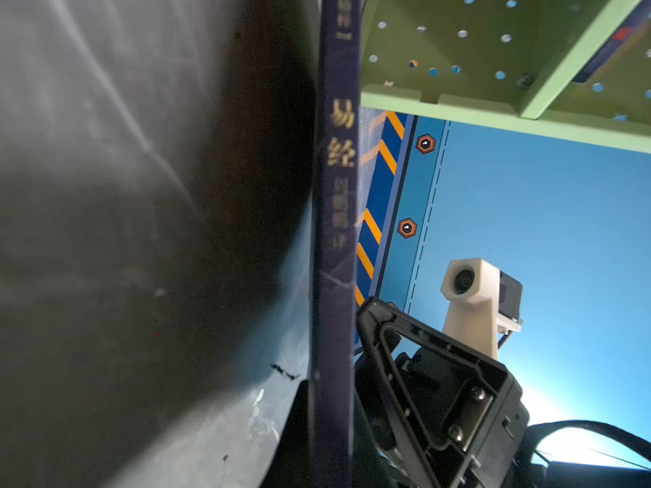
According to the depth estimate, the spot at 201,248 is 8.3 centimeters from the camera.
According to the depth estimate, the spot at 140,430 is 7.5 centimeters from the camera.
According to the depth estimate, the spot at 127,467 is 7.4 centimeters from the camera.
